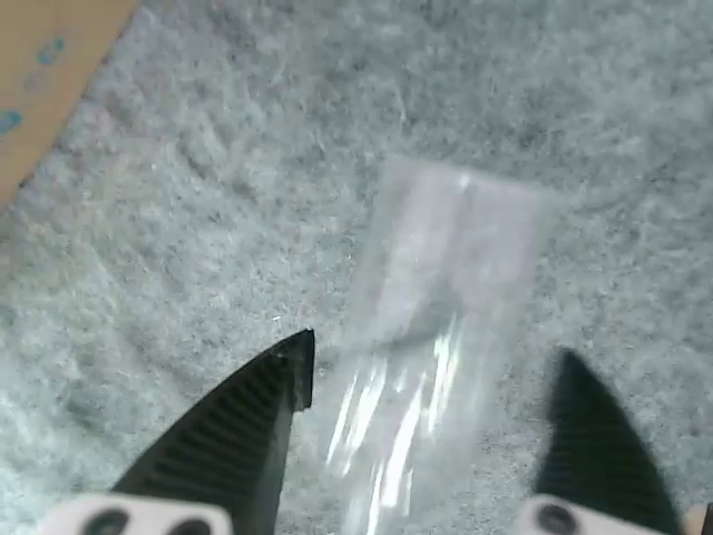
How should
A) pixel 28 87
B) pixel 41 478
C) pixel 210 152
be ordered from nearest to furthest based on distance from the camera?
1. pixel 28 87
2. pixel 210 152
3. pixel 41 478

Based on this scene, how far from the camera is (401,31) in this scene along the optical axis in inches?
5.62

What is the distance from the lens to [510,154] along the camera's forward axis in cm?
15.0

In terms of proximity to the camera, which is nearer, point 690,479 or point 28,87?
point 28,87

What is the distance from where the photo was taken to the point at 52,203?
0.168m

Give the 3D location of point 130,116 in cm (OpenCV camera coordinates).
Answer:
(-7.3, -4.7, 15.7)

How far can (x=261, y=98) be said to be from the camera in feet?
0.498

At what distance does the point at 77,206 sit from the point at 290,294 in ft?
0.250

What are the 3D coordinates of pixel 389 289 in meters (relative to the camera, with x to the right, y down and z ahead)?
(0.007, 0.007, 0.167)

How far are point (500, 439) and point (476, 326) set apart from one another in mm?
46

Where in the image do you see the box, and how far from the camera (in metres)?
[45,67], 0.133 metres

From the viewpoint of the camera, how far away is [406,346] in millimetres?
173

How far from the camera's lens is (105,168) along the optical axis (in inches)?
6.40

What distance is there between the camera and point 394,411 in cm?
18.2

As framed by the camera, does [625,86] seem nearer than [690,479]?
Yes

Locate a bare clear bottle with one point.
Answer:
[451, 246]

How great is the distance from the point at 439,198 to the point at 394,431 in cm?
8.7

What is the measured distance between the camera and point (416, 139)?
15.1 cm

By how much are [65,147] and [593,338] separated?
7.17 inches
